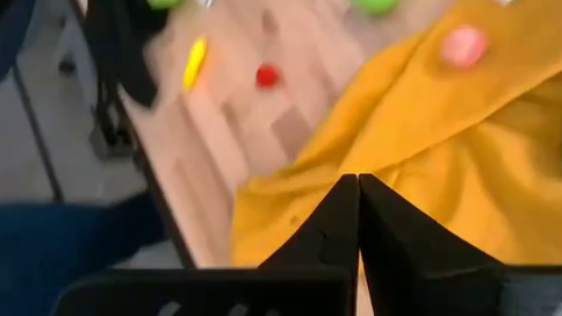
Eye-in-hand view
Would the fingertips stop short of the red toy cherry at 267,73 with the gripper advancing 17 cm? Answer yes or no.

yes

Answer up or down. In the frame, which way is the yellow cloth at 453,131 from the red toy cherry at 267,73?

down

Which horizontal direction should the yellow cloth at 453,131 be moved so that it is in the centre of the image, not off to one side?

left

To get to the yellow cloth at 453,131 in this view, which way must the red toy cherry at 267,73 slide, left or right?

right

